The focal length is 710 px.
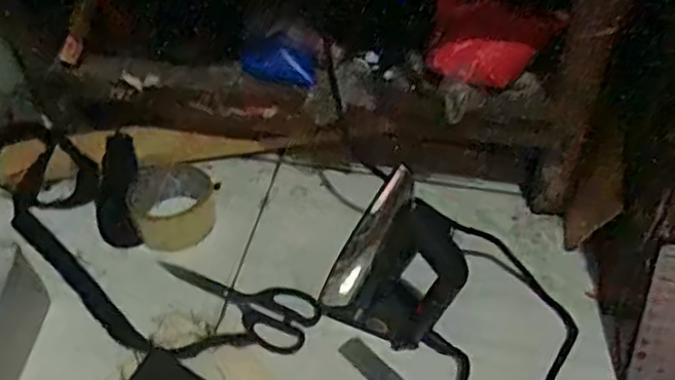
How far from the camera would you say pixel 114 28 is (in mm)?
731

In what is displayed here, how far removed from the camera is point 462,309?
69.1 centimetres

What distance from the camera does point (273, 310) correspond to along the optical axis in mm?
712

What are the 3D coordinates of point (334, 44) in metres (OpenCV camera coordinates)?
(-0.004, -0.145, 0.707)

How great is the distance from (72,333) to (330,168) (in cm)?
34.0

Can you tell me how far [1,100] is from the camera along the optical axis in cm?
81.8

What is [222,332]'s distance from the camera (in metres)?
0.688

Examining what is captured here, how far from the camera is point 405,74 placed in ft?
2.316

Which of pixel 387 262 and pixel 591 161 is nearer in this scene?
pixel 387 262

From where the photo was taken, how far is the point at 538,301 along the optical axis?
27.52 inches

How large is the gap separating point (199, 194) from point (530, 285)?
0.371 metres

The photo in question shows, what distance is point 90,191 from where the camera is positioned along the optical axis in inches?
32.60

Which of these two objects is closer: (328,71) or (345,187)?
(328,71)

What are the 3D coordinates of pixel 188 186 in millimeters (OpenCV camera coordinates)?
(-172, -4, 800)

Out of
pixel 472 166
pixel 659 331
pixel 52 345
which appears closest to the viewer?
pixel 659 331

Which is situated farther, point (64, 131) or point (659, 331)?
point (64, 131)

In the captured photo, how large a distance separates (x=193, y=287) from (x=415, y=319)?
9.17 inches

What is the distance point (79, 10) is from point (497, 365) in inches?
21.84

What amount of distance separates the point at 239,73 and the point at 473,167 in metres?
0.269

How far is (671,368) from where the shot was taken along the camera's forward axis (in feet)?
2.092

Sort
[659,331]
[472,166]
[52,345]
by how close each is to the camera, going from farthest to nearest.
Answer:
[472,166]
[52,345]
[659,331]

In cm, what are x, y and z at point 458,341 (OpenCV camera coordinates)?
(11.5, 14.5, 68.3)

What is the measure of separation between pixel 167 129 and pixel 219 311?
0.246m
